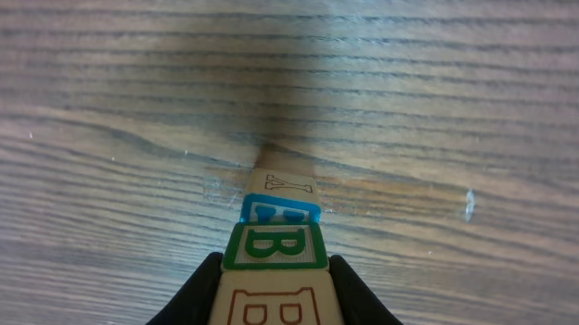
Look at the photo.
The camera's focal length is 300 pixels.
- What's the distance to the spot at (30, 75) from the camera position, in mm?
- 127 millimetres
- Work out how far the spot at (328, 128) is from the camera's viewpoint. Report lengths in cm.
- 13.6 centimetres
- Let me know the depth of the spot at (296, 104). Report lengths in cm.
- 13.2 centimetres
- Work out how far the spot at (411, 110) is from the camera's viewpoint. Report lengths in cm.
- 13.4 centimetres
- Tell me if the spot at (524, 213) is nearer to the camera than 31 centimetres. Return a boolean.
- True
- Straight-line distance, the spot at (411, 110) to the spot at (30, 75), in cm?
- 16.7 centimetres
